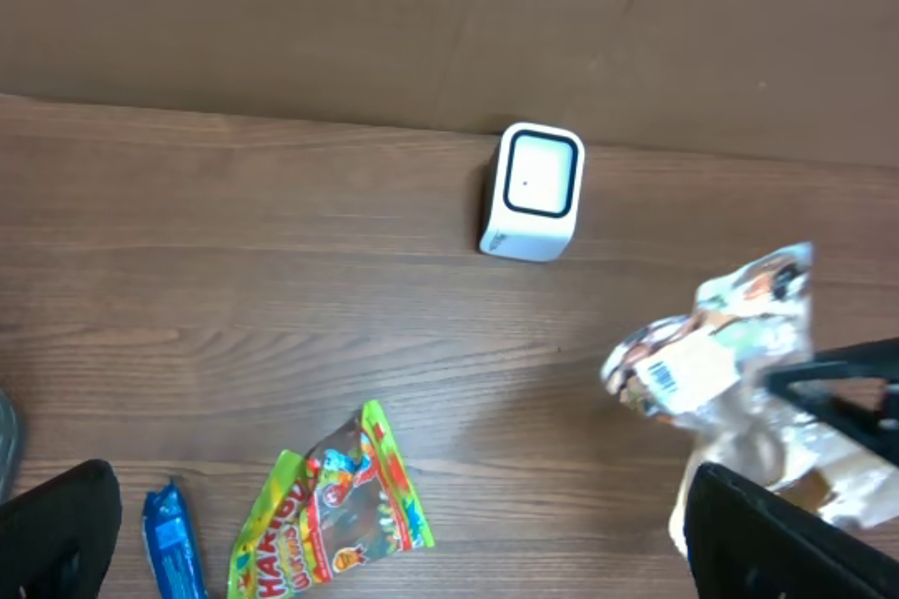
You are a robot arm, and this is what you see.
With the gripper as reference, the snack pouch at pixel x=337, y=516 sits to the left.
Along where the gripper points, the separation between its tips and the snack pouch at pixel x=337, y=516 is 25 cm.
